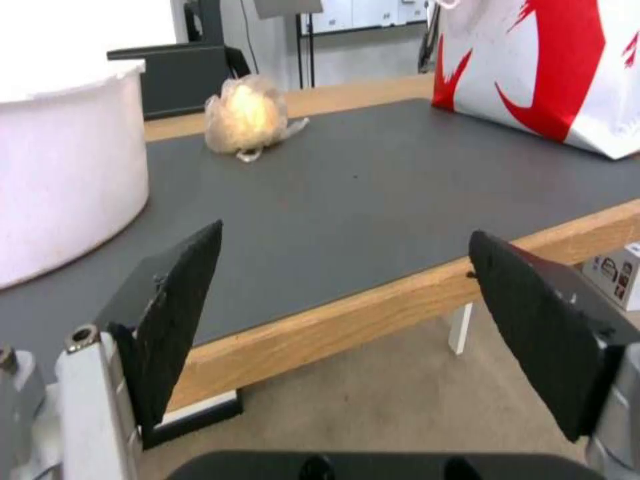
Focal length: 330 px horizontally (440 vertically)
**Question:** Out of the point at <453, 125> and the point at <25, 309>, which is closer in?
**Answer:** the point at <25, 309>

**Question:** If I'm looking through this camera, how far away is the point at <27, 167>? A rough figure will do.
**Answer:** 21 cm

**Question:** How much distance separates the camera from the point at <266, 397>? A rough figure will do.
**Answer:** 115 cm

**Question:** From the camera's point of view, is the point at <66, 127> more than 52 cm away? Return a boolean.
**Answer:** false

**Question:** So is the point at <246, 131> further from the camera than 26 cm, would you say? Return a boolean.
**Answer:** true

